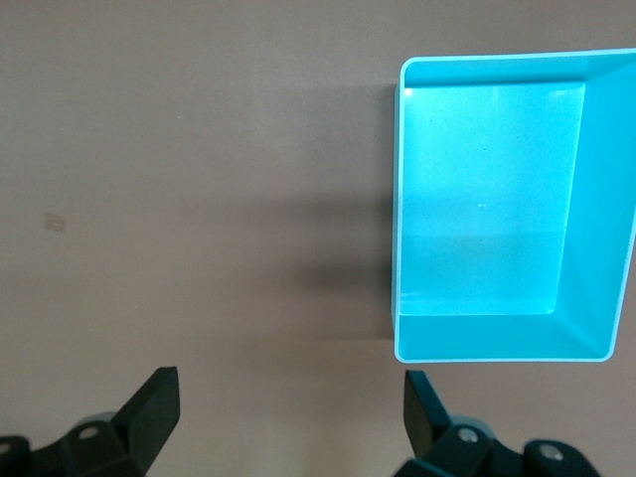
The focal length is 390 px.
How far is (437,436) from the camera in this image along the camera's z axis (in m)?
0.11

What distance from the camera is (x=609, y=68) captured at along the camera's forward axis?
39.1cm

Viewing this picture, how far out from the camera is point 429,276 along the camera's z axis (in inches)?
20.17

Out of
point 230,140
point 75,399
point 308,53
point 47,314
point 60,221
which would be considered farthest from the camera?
point 75,399

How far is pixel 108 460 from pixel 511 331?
1.594ft

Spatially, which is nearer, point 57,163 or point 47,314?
point 57,163

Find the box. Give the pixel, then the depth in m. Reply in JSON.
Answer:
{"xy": [599, 198], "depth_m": 0.429}

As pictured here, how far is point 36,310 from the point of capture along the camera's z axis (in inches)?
21.79

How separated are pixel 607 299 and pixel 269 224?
1.321ft

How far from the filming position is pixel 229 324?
54.5 centimetres

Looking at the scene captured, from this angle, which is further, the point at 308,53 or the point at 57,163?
the point at 57,163

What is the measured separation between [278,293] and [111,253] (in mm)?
236

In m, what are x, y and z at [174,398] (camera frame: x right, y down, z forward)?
(-0.055, 0.060, 0.145)

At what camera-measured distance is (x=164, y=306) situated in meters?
0.54

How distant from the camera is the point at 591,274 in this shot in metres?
0.44

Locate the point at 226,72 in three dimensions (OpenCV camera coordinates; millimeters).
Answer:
(-113, -202, 460)

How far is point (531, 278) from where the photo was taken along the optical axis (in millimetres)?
506

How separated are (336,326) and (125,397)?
1.135 feet
